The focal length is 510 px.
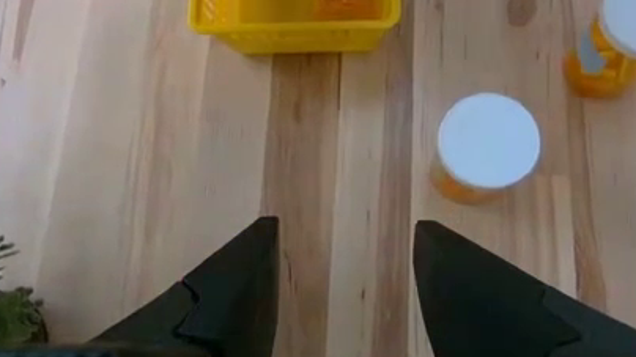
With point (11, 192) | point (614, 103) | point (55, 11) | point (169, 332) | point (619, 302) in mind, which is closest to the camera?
point (169, 332)

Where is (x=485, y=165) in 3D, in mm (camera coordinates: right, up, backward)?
(75, 6, -231)

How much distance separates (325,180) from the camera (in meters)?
0.304

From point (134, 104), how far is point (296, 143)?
0.364 ft

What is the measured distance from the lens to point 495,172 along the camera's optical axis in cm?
22.9

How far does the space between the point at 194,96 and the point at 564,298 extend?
284 millimetres

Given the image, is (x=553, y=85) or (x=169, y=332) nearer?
(x=169, y=332)

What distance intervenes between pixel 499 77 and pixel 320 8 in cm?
11.6

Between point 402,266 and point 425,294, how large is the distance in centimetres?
19.3

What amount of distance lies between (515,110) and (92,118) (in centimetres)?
25.6

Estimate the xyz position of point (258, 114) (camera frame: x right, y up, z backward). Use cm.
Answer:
(-3.7, 4.0, -31.7)

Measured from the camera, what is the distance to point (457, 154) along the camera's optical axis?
0.233m

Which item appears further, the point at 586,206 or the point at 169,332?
the point at 586,206

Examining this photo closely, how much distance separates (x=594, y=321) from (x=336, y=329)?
9.05 inches

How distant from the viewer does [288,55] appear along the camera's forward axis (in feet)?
1.061

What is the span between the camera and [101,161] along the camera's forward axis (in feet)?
1.053

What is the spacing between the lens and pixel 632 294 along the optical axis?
273 millimetres

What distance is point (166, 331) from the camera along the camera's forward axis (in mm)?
61

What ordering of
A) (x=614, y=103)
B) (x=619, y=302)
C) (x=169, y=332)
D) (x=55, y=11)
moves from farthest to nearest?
(x=55, y=11) > (x=614, y=103) > (x=619, y=302) > (x=169, y=332)

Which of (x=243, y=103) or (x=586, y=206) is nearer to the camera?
(x=586, y=206)

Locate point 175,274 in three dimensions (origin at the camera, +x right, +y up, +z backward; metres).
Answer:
(-0.084, -0.056, -0.301)

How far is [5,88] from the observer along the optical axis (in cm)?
34.0

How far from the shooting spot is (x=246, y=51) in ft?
1.022
